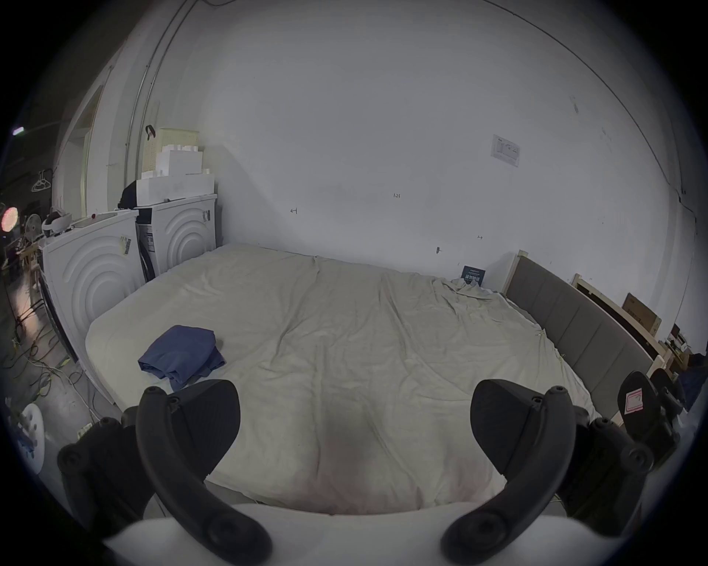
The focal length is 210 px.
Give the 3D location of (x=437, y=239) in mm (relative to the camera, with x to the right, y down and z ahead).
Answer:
(537, -286, 1266)

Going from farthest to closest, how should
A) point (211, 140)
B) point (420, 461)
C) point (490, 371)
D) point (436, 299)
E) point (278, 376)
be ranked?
1. point (211, 140)
2. point (436, 299)
3. point (490, 371)
4. point (278, 376)
5. point (420, 461)

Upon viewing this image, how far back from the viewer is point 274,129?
1089 millimetres

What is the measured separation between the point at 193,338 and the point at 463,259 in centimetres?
147.8

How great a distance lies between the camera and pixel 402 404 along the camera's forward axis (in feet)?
1.49

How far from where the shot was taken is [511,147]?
0.93 metres

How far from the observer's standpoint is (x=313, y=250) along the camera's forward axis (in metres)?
1.40

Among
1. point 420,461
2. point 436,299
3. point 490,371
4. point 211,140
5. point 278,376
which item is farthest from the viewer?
point 211,140

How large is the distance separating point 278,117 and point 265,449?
1649 mm

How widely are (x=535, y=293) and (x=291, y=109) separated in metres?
1.89

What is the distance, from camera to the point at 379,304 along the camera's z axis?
0.87 m

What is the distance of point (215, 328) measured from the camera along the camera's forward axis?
1.851 feet

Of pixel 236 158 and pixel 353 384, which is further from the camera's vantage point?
pixel 236 158

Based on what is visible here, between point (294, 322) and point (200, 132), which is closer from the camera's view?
point (294, 322)

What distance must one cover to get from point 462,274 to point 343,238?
2.796ft

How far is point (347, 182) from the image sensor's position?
1198mm

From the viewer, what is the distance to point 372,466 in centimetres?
30.6

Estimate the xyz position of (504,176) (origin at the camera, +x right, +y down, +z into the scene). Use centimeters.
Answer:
(98.6, -70.3, 102.7)

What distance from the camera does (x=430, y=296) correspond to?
3.363 ft

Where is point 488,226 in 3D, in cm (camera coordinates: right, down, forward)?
(88.9, -38.1, 118.1)

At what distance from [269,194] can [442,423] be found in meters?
1.51

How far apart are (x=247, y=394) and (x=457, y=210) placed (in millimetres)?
1389

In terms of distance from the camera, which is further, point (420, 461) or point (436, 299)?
point (436, 299)
